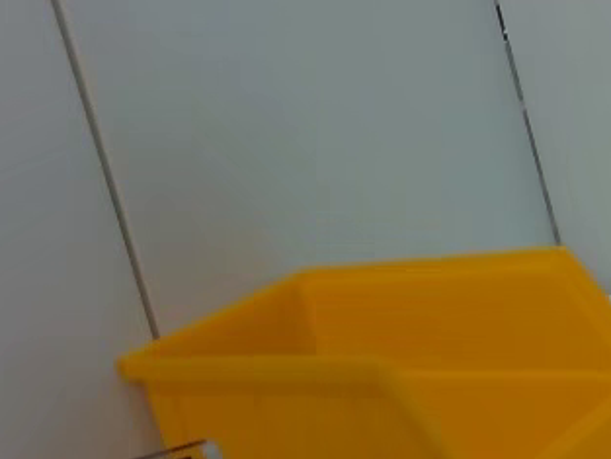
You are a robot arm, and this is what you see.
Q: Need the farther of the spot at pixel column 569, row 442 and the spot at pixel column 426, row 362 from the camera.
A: the spot at pixel column 426, row 362
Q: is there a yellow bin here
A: yes
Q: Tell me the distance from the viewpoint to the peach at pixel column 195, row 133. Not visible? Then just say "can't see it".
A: can't see it
